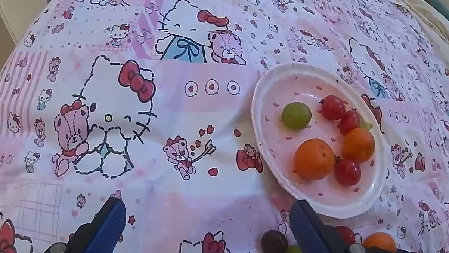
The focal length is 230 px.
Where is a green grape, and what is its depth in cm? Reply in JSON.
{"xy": [296, 115], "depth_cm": 24.0}
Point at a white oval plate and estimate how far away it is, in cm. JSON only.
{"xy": [265, 138], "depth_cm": 22.7}
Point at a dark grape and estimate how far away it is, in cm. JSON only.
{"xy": [275, 243], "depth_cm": 18.0}
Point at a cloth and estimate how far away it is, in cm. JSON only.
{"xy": [138, 108], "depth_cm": 21.5}
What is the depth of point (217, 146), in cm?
21.9
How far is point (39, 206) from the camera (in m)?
0.14
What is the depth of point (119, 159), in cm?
19.6
